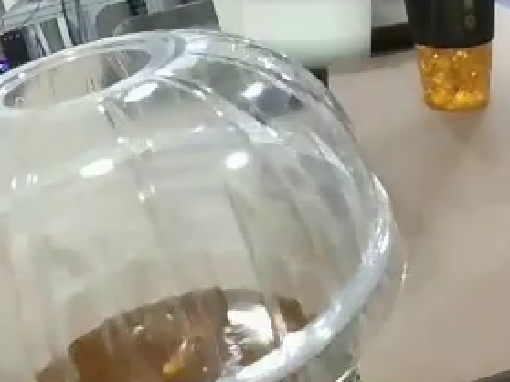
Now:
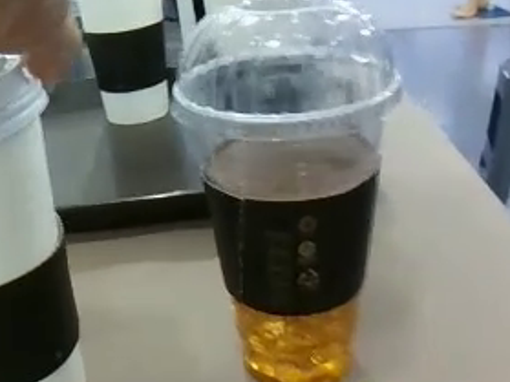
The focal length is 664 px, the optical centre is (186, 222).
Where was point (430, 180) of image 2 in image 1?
[501, 26]
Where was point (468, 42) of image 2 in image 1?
hidden
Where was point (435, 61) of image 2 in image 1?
hidden
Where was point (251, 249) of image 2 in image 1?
[436, 5]
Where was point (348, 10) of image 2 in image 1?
out of view
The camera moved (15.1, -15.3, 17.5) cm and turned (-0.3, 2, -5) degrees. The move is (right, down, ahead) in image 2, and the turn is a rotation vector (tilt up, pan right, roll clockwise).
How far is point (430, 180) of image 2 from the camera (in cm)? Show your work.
In image 1: (501, 26)
Lens distortion: too large to triangulate
Estimated depth ~ 47.2 cm
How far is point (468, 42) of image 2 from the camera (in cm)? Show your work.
In image 1: hidden, so can't triangulate
Estimated depth ~ 355.7 cm
